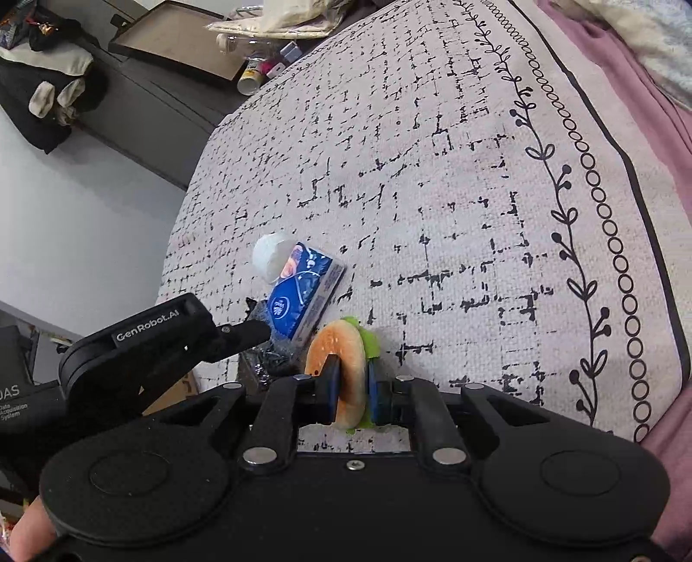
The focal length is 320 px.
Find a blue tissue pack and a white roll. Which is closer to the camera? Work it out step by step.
Blue tissue pack: pixel (311, 274), depth ≈ 22.9 cm
White roll: pixel (272, 250), depth ≈ 26.0 cm
Compare the depths: 22.9 < 26.0
Answer: blue tissue pack
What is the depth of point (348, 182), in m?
0.27
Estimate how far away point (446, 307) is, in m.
0.17
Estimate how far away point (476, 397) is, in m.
0.08
